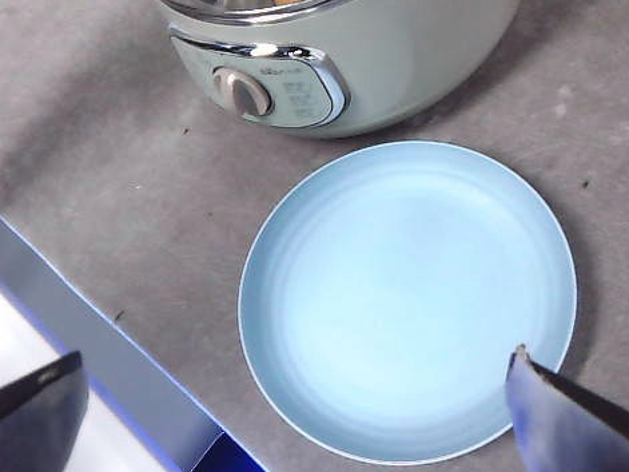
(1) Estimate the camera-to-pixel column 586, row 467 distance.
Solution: Around 4.1 inches
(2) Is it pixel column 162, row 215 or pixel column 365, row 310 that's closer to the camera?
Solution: Pixel column 365, row 310
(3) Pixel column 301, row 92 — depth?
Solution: Around 14.5 inches
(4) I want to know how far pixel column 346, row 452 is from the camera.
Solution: Around 13.3 inches
